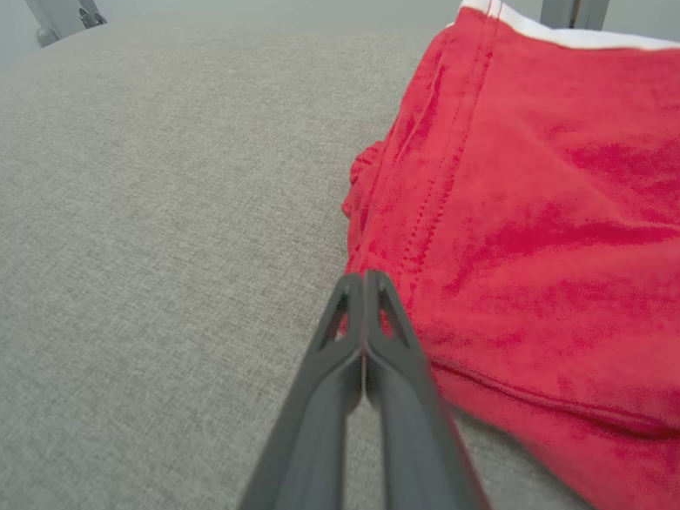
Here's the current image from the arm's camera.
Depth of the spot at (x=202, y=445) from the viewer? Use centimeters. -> 13.8
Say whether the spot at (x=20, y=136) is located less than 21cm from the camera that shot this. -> No.
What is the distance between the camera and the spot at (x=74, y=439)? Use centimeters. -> 14.8
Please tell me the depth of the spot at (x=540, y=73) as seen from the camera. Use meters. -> 0.159
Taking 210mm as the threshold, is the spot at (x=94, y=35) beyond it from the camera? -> Yes.
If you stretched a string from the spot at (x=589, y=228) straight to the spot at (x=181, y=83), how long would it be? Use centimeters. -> 28.5
